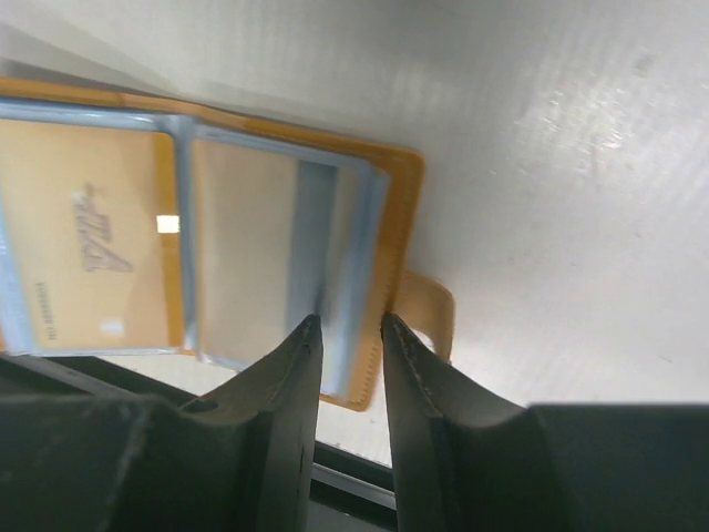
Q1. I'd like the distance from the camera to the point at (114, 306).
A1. The depth is 15.9 centimetres.

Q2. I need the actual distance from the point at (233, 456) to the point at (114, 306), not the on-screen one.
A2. 13.5 centimetres or so.

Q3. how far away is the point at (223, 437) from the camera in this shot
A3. It's 4.3 centimetres away.

